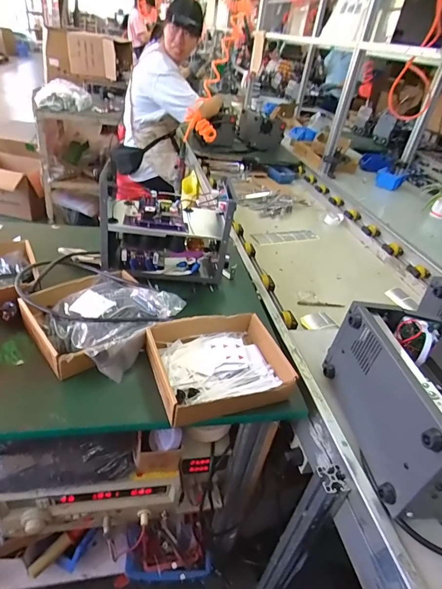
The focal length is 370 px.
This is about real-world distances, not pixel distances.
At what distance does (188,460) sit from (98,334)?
0.337 m

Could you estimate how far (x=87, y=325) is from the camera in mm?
640

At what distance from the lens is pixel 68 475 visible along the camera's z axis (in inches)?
26.57

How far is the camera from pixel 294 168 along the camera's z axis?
2.098 meters

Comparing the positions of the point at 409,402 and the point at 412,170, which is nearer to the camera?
the point at 409,402

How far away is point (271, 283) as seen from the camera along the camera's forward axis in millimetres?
1009

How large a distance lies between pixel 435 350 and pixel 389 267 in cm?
69.5

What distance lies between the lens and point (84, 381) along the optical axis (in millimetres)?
611

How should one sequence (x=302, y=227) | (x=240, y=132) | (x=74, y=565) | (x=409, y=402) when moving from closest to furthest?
(x=409, y=402)
(x=74, y=565)
(x=302, y=227)
(x=240, y=132)

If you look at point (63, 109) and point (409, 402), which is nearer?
point (409, 402)

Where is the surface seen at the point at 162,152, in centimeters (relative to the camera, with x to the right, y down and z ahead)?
(-31.9, -77.6, 201.9)

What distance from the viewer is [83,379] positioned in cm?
61.2

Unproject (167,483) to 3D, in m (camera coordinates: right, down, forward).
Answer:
(-0.106, 0.376, 0.734)

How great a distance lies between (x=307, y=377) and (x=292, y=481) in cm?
25.3

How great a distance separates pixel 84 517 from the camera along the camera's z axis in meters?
0.736

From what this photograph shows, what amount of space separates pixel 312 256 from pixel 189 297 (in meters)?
0.649

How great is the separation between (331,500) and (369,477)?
2.60 inches

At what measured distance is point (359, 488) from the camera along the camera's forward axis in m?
0.532

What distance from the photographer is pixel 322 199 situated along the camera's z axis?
180.2 cm

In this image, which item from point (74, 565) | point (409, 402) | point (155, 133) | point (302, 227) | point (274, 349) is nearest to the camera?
point (409, 402)

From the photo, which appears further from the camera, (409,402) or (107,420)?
(107,420)

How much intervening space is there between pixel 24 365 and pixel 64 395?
9.4 cm

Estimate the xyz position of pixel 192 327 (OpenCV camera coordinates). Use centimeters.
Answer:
(-5.4, 6.4, 70.4)
